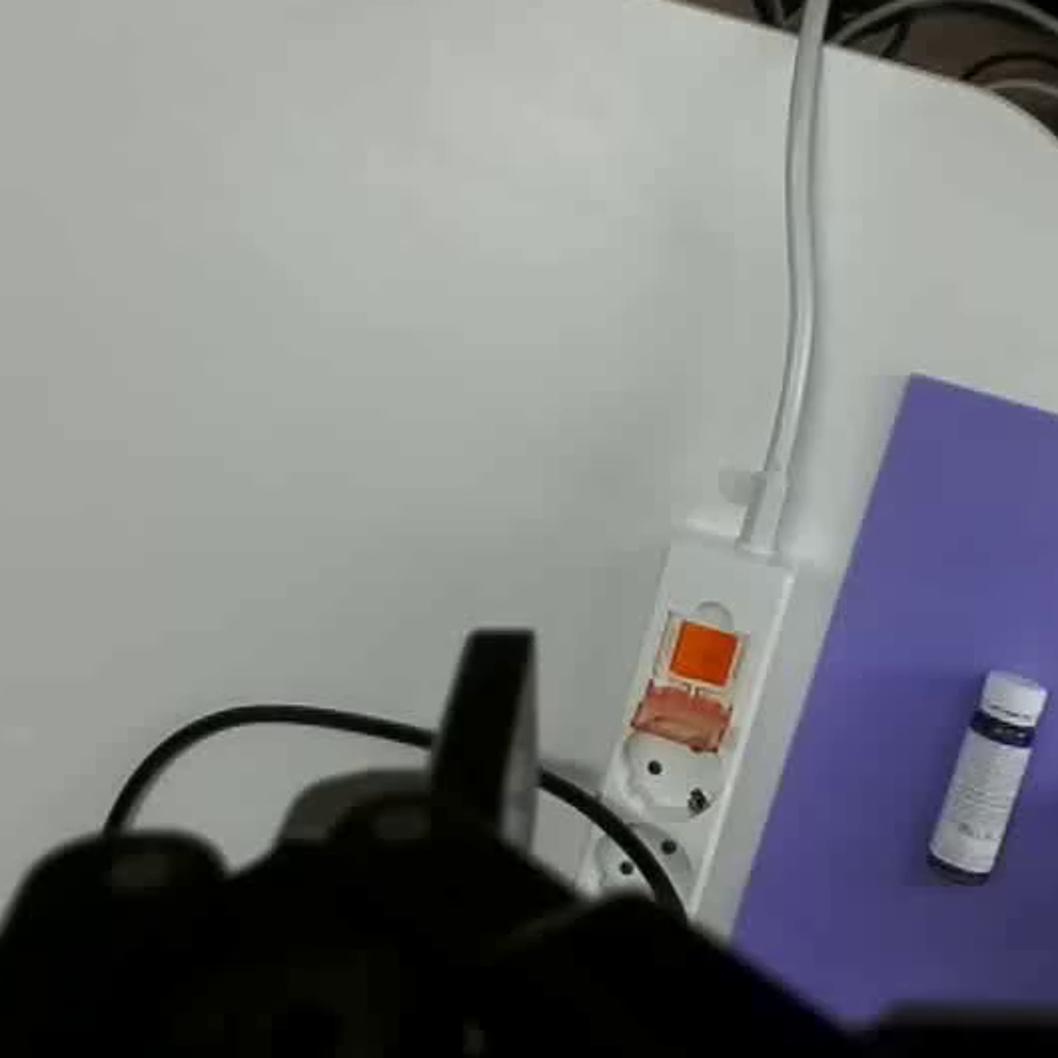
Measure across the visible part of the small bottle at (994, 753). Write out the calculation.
Actual span ≈ 8.0 cm
Edge pixels: (953, 880), (1019, 677)
Apparent span = √((1019 - 953)² + (880 - 677)²) = 213 px
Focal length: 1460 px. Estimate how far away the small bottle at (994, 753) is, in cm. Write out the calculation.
Depth = focal length × actual span / apparent span = 1460 × 8.0 / 213 = 54.8 cm
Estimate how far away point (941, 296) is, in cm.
53.8
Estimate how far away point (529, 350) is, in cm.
56.6
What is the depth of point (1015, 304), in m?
0.535
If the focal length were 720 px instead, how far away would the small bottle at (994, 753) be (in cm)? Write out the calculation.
Depth = focal length × actual span / apparent span = 720 × 8.0 / 213 = 27.0 cm
